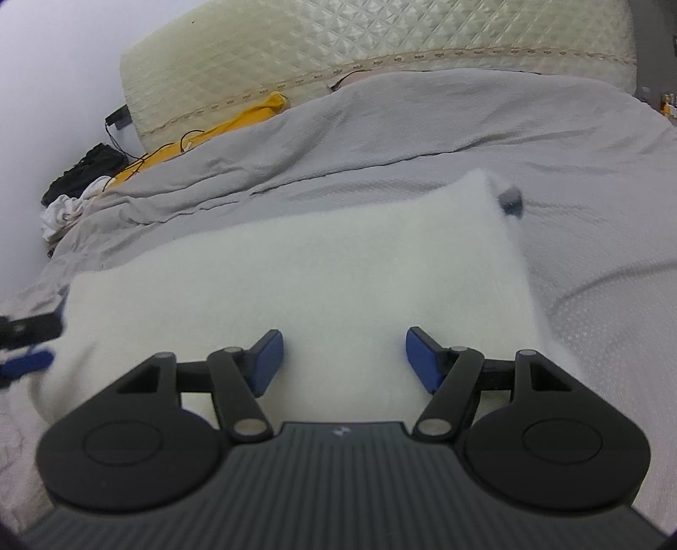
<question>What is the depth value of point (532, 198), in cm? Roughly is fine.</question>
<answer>32</answer>
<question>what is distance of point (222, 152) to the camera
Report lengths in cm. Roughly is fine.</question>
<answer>54</answer>
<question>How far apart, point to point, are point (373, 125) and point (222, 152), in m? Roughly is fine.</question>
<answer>0.29</answer>
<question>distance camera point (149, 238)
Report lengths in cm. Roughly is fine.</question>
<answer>47</answer>
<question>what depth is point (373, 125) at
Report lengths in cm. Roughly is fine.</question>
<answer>48</answer>
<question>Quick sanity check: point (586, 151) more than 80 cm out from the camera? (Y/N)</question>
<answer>N</answer>
